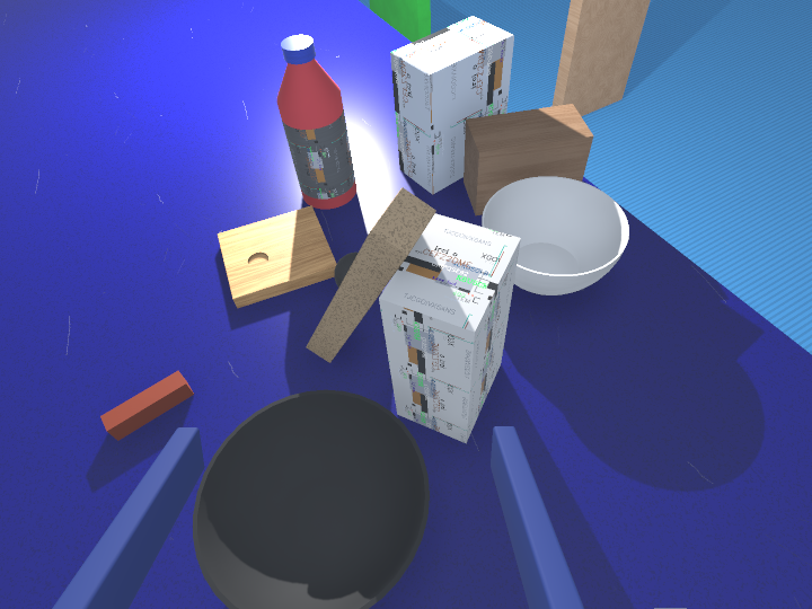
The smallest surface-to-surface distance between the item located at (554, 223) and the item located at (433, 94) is 9.7 centimetres.
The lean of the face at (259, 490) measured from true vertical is 48 deg.
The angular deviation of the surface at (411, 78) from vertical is 0 deg.
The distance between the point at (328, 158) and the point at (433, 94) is 12.5 centimetres.
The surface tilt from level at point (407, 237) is 27 deg.
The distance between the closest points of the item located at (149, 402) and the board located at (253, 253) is 8.6 centimetres.
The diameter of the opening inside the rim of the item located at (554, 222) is 12.5 centimetres.
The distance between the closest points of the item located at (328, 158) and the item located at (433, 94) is 5.6 centimetres.
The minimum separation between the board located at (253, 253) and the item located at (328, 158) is 1.1 centimetres.
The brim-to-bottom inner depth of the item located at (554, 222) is 6.0 centimetres.
